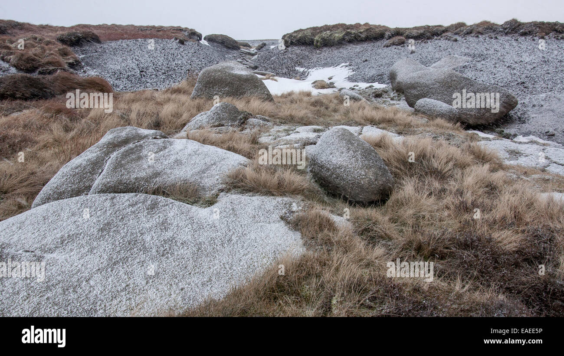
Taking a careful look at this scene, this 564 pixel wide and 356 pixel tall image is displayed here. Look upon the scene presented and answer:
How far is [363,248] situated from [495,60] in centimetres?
1396

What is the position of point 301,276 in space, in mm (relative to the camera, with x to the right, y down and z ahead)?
(144, 733, 2016)

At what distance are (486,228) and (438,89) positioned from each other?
810 cm

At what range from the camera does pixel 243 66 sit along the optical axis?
10.4 m

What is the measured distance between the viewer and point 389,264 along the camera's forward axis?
2207mm

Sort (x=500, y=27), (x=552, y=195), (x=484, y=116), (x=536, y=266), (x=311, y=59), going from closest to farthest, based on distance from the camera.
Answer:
(x=536, y=266), (x=552, y=195), (x=484, y=116), (x=500, y=27), (x=311, y=59)

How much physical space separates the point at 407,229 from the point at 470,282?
80 centimetres

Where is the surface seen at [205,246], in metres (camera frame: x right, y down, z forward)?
(-0.65, 0.59, 2.32)

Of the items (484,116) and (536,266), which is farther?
(484,116)

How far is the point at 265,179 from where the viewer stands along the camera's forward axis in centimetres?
339

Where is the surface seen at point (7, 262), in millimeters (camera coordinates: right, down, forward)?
(-1963, 601, 1935)

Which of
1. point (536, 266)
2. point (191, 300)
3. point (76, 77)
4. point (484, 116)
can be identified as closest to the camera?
point (191, 300)

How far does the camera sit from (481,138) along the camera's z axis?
6.79 metres

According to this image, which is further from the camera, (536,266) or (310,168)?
(310,168)

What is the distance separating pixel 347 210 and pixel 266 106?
6.00 metres

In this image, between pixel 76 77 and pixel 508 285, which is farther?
pixel 76 77

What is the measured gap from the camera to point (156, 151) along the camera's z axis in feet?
12.4

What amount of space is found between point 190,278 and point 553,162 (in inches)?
269

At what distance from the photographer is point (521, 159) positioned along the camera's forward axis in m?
5.44

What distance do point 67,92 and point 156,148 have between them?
7.69 metres

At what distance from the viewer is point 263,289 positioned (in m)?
1.87

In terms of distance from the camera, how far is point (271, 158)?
432cm
